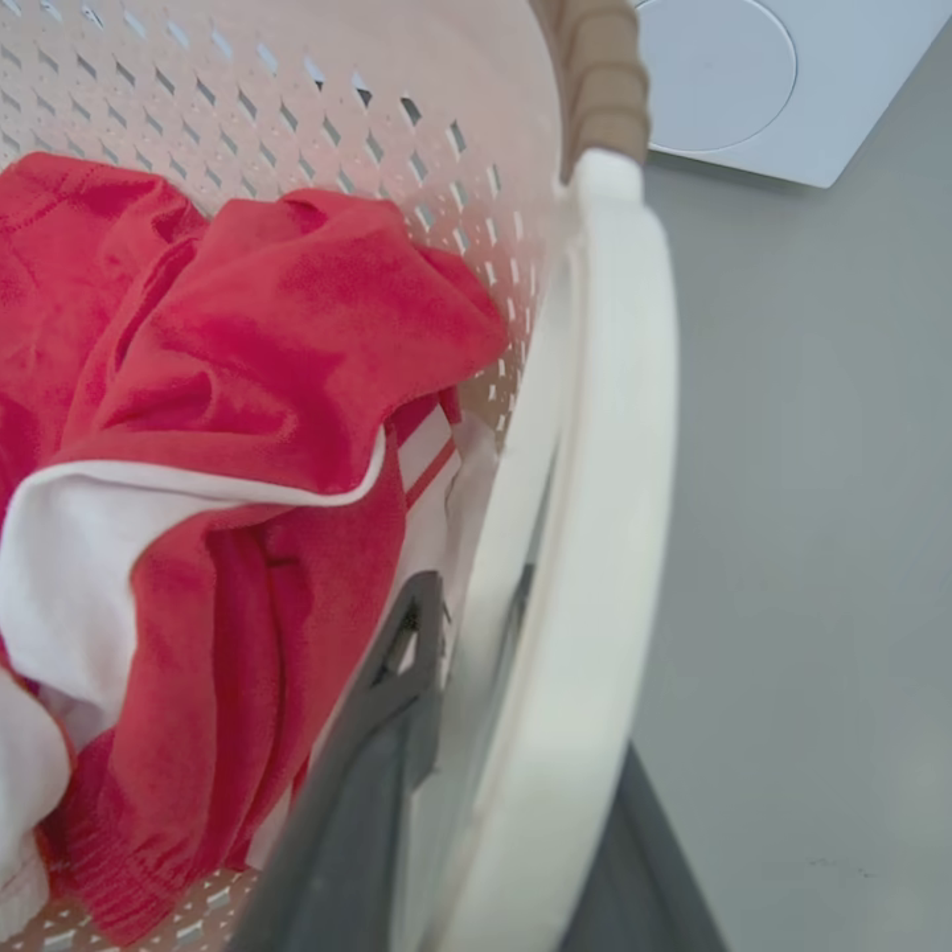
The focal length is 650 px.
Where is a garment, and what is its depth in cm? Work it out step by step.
Pixel: (209, 427)
Edges: (78, 899), (253, 202)
Apparent span = √((253 - 78)² + (899 - 202)²) = 719 px
Actual span ≈ 15.5 cm
Depth = focal length × actual span / apparent span = 650 × 15.5 / 719 = 14.0 cm
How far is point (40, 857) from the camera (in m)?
0.130
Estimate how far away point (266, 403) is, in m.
0.129
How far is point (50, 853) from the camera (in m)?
0.134
